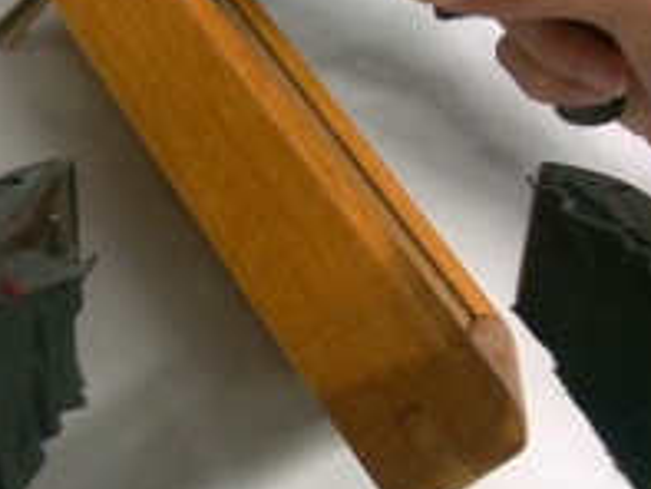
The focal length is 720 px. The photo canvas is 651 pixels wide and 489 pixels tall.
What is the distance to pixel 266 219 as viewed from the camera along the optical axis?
9.5 centimetres

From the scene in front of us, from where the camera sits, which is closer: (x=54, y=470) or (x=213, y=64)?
(x=213, y=64)

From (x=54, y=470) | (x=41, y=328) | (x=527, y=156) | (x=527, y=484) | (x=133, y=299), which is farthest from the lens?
(x=527, y=156)

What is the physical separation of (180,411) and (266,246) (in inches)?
3.46

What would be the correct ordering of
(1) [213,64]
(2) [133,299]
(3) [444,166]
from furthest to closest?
(3) [444,166] > (2) [133,299] > (1) [213,64]

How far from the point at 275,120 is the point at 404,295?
29mm

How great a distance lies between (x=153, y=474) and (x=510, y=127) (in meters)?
0.220

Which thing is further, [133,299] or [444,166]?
[444,166]

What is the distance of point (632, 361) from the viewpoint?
0.087m

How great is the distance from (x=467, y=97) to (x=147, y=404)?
0.203 metres

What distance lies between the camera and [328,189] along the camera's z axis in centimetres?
9.3

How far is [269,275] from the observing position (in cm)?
9.5

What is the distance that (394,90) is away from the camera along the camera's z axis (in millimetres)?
286

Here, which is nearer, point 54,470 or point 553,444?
point 54,470

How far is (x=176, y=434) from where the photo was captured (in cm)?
16.6

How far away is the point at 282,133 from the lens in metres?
0.096

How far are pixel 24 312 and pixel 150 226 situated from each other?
119mm

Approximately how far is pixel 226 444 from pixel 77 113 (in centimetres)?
10.0

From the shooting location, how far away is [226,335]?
18.7cm

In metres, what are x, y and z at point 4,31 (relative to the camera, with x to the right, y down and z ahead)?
(-0.091, -0.061, 0.192)

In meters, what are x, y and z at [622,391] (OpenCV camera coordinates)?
(0.034, 0.017, 0.089)

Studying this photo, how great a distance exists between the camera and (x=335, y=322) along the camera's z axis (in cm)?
9.5

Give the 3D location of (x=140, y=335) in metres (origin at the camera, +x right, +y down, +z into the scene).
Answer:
(-0.045, 0.022, 0.173)
